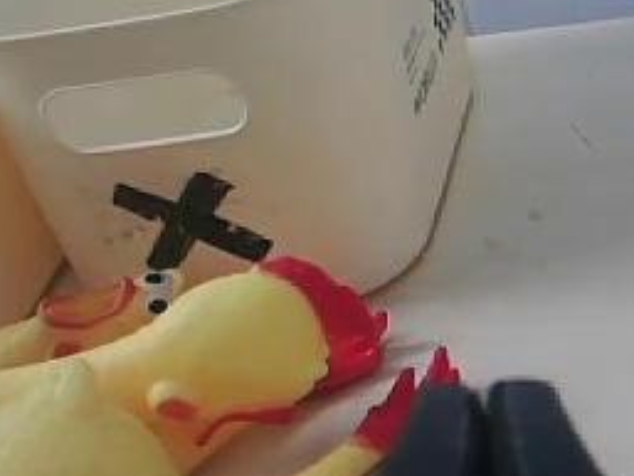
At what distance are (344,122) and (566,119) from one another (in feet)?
0.551

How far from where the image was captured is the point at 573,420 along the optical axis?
0.408 metres

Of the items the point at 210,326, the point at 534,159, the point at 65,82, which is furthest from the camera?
the point at 534,159

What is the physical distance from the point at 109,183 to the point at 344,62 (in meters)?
0.104

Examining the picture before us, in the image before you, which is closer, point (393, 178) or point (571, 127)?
point (393, 178)

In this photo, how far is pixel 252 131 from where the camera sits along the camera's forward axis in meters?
0.455

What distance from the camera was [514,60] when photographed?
2.158ft

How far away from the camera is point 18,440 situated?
37.1 cm

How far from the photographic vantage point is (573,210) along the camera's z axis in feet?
1.693

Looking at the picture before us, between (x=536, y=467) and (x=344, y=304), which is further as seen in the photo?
(x=344, y=304)

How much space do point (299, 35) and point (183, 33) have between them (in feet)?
0.132

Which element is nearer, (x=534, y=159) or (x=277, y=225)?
(x=277, y=225)

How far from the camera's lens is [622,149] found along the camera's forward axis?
21.49 inches

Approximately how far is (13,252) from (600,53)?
311 millimetres

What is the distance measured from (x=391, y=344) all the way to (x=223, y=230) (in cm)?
7.9

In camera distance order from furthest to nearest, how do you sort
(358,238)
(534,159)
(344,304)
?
(534,159) → (358,238) → (344,304)

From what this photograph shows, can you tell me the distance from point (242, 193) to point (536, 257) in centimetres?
12.2

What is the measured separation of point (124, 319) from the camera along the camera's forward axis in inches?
18.36

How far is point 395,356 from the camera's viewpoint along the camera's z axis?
1.538 ft

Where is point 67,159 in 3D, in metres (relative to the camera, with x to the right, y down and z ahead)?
(-0.094, -0.031, 0.481)

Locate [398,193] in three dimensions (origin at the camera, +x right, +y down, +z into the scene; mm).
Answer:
(33, -18, 494)

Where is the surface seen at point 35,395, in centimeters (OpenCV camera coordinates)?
(-8.2, 4.6, 38.1)

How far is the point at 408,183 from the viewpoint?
0.500 meters
